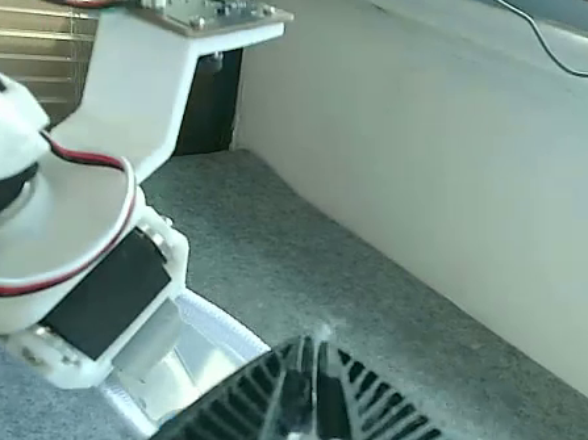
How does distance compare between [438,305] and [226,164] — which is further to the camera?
[226,164]

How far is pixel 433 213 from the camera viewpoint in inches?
22.59

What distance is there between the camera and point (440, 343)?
51.4 cm

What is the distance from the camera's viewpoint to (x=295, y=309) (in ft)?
1.73

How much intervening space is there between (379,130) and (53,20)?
1.151 feet

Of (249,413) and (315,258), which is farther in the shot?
(315,258)

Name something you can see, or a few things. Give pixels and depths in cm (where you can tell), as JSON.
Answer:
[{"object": "pouch", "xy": [203, 351]}, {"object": "white wall", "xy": [512, 188], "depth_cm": 49.9}]

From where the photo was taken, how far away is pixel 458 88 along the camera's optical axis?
20.53 inches

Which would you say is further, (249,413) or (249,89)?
(249,89)

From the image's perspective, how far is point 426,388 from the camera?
0.46 metres

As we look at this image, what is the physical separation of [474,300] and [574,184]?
15.4 centimetres

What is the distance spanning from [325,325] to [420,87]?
0.24 metres

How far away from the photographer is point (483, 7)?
0.45m

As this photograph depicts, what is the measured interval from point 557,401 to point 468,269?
0.465 ft

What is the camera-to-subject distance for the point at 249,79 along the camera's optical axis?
2.496ft

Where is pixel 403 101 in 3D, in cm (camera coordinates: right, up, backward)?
(10.6, 11.5, -57.4)

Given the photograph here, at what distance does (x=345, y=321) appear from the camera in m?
0.52

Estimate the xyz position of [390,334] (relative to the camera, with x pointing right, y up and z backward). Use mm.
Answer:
(85, -101, -515)
